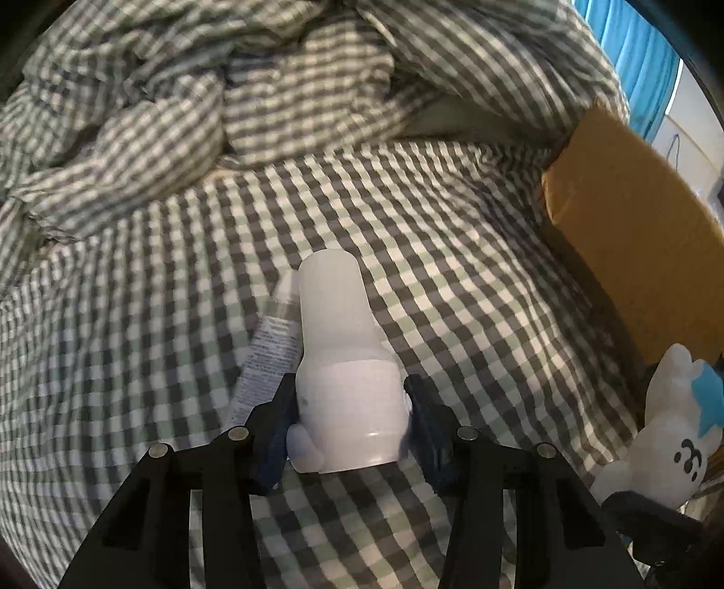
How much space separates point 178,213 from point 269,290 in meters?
0.123

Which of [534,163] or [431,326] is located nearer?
[431,326]

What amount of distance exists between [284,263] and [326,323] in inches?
3.34

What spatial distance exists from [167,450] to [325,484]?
7.7cm

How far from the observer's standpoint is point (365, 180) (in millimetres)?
227

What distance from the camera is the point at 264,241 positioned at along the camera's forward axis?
0.189 metres

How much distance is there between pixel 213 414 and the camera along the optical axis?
0.125 m

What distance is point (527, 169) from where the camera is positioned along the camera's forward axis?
0.886 feet

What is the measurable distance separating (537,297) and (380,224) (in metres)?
0.135

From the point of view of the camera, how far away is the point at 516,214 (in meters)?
0.230

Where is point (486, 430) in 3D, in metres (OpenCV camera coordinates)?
(0.073, 0.065, 0.130)

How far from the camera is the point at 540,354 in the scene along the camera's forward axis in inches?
6.12

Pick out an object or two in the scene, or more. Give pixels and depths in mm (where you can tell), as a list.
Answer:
- white tube (272, 349): 138 mm
- blue curtain (634, 45)
- white plastic bottle (340, 345): 104 mm

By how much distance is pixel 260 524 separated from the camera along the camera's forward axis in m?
0.097

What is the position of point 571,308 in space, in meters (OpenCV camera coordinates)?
(0.183, -0.002, 0.180)

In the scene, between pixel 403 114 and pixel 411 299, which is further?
pixel 403 114

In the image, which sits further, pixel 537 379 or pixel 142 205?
pixel 142 205

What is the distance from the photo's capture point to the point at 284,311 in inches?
5.77
